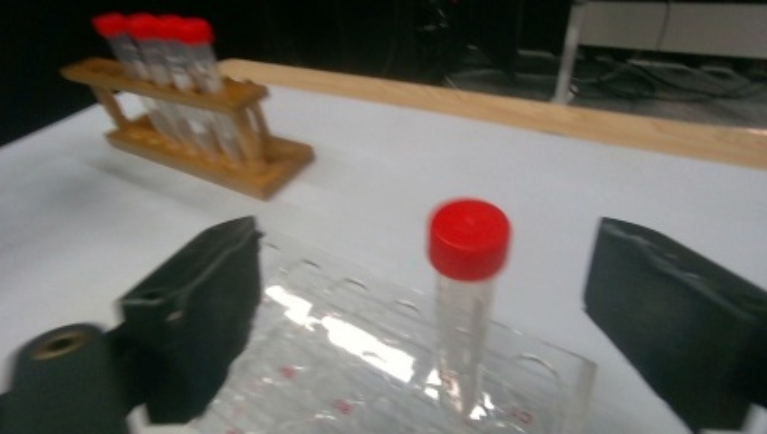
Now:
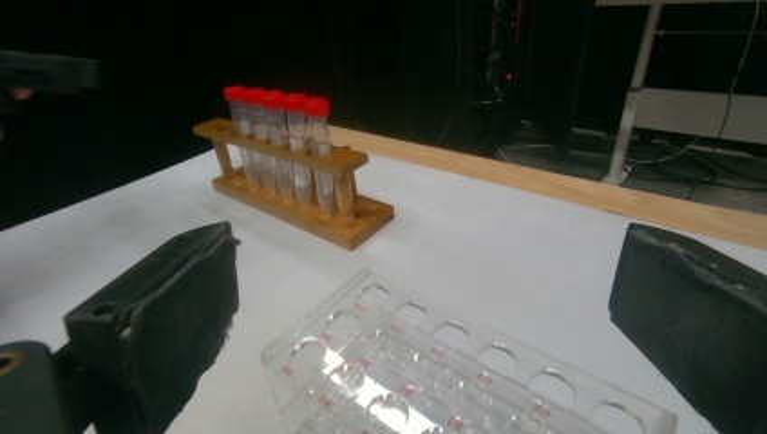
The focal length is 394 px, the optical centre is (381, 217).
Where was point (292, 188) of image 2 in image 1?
[192, 136]
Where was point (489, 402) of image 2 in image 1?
[386, 372]
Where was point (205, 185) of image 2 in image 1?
[99, 142]
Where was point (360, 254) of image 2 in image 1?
[276, 203]
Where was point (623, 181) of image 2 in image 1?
[569, 102]
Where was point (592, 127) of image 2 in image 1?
[538, 48]
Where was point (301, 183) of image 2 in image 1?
[199, 129]
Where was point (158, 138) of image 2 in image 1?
[56, 91]
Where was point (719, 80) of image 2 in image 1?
out of view
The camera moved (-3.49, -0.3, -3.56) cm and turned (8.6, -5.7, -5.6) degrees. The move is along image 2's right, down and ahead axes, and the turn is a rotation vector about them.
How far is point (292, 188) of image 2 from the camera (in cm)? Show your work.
In image 1: (192, 136)
Lens distortion: small
Without the rotation = (192, 136) rotated by (-8.6, 5.7, 5.6) degrees = (247, 183)
Shift in x = 247 - 292 = -45 px
Pixels from centre = 247 - 381 = -134 px
Depth = (focal length * move right - pixels from centre * move ahead) / shift = (394 * (-3.49) - (-134) * (-3.56)) / (-45) = (-1375.06 - 477.04) / (-45) = -1852.1 / (-45) = 41.2 cm
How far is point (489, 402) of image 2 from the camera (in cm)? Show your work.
In image 1: (386, 372)
Lens distortion: small
Without the rotation = (386, 372) rotated by (-8.6, 5.7, 5.6) degrees = (408, 448)
Shift in x = 408 - 489 = -81 px
Pixels from centre = 408 - 381 = 27 px
Depth = (focal length * move right - pixels from centre * move ahead) / shift = (394 * (-3.49) - 27 * (-3.56)) / (-81) = (-1375.06 - (-96.12)) / (-81) = -1278.94 / (-81) = 15.8 cm
